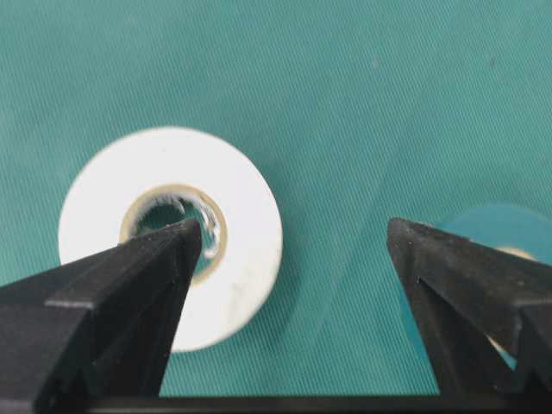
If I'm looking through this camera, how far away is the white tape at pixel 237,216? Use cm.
The white tape at pixel 237,216 sits about 19.9 centimetres away.

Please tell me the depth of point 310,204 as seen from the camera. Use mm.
It's 223 millimetres away.

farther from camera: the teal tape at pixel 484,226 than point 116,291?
yes

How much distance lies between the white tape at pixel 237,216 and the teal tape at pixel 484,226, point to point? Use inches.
3.8 inches or so.

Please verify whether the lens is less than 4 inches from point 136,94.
no

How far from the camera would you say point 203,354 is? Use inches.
8.2 inches.

